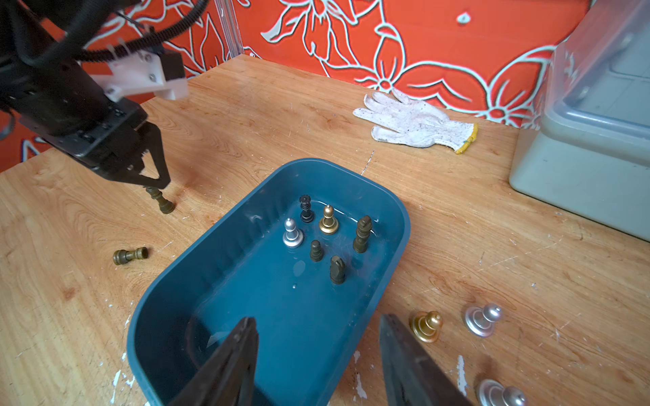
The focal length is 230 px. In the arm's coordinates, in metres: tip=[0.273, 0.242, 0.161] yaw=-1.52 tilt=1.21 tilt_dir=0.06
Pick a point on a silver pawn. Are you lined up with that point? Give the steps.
Silver pawn: pixel (294, 235)
Where the gripper would land if lowered vertically: (325, 378)
Gap right in the image: about -0.035 m
Gap up in the image: about 0.129 m
Image right, in the arm's axes = (cos(yaw), sin(yaw)) = (cos(-1.52), sin(-1.52)) = (0.051, -0.999)
Image up, in the arm's axes = (-sin(yaw), cos(yaw)) = (0.999, 0.051)
Move = gap right * image right + gap up * image up = -0.035 * (0.051, -0.999) + 0.129 * (0.999, 0.051) = (0.127, 0.042) m
Target = tip + move = (0.273, 0.242) + (0.127, 0.042) = (0.400, 0.284) m
Distance to move = sqrt(0.127^2 + 0.042^2) = 0.134 m
Lined up (within 0.02 m)? 0.134 >= 0.02, so no
